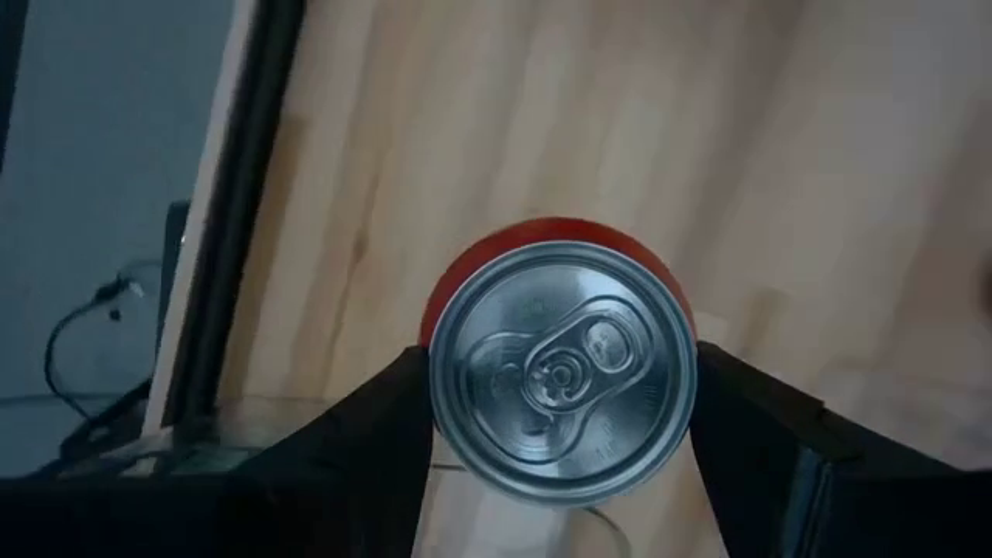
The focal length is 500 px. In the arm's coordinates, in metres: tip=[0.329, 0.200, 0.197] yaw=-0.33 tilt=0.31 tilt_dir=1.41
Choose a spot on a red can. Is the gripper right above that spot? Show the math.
Red can: at (561, 380)
Going straight down, the gripper lands at: (546, 371)
Error right in the picture: about 0.003 m
Error up in the picture: about 0.001 m
Picture right, in the arm's axes = (cos(yaw), sin(yaw)) = (cos(-0.33), sin(-0.33)) = (0.946, -0.324)
Picture up, in the arm's axes = (-sin(yaw), cos(yaw)) = (0.324, 0.946)
Move = error right * picture right + error up * picture up = 0.003 * (0.946, -0.324) + 0.001 * (0.324, 0.946) = (0.003, 0.000) m
Goal = tip + move = (0.329, 0.200) + (0.003, 0.000) = (0.332, 0.200) m
Length of the move = sqrt(0.003^2 + 0.000^2) = 0.003 m
Lined up (within 0.02 m)? 0.003 < 0.02, so yes
